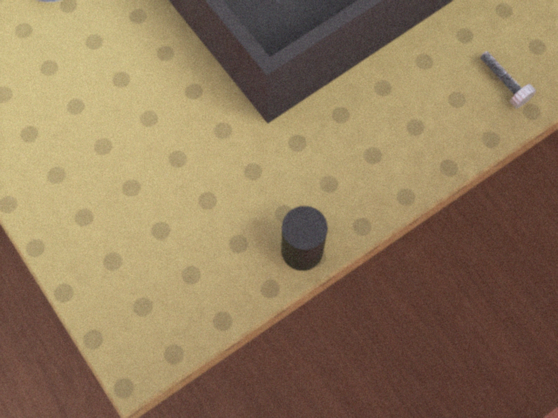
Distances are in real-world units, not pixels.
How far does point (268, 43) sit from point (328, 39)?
0.085 metres

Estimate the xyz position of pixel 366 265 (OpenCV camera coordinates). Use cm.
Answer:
(14.9, 9.6, 143.5)

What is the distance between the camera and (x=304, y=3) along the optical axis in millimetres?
652

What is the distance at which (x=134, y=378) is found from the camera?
560mm

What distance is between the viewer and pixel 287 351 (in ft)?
4.546

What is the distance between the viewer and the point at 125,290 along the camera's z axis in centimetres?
57.9

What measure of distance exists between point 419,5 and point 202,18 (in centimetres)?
16.0

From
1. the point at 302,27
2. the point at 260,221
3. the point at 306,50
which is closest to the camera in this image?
the point at 306,50

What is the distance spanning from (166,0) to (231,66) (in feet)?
0.296

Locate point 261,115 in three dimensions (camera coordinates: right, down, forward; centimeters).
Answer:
(-1.3, -6.9, 62.3)

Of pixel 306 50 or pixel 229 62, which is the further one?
pixel 229 62

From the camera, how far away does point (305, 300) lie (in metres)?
0.600

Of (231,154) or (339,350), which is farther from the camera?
(339,350)

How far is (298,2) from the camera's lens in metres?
0.653

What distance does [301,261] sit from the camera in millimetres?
562

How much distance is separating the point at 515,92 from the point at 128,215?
29.5cm

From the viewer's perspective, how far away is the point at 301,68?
1.894 feet
